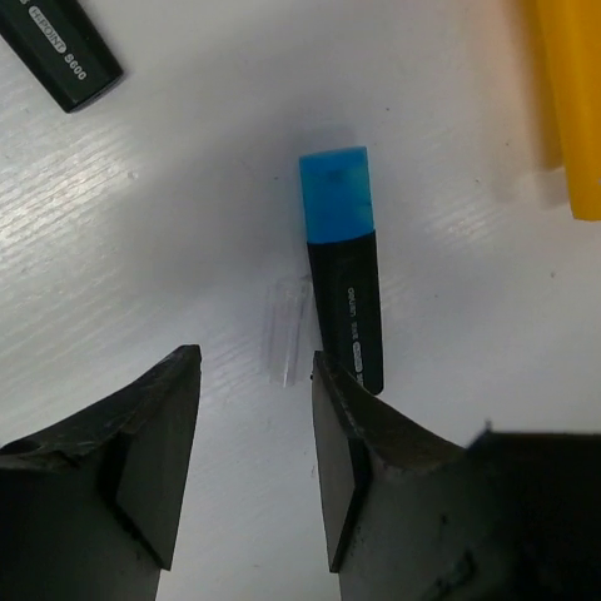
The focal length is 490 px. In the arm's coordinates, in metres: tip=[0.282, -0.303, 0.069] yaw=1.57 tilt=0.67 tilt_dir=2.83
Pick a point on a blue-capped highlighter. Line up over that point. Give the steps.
Blue-capped highlighter: pixel (336, 178)
Spot straight below the gripper: (227, 313)
Error right in the picture ≈ 0.039 m
Error up in the picture ≈ 0.054 m
Picture right, in the arm's axes = (cos(yaw), sin(yaw)) = (cos(1.57), sin(1.57)) = (0.001, 1.000)
Picture up, in the arm's axes = (-sin(yaw), cos(yaw)) = (-1.000, 0.001)
Move = error right × picture right + error up × picture up = 0.039 × (0.001, 1.000) + 0.054 × (-1.000, 0.001) = (-0.054, 0.039) m
Goal = tip + move = (0.282, -0.303) + (-0.054, 0.039) = (0.228, -0.264) m
Length of the move = √((-0.054)² + 0.039²) = 0.067 m
Lined up before moving (within 0.02 m)? 0.067 ≥ 0.02, so no
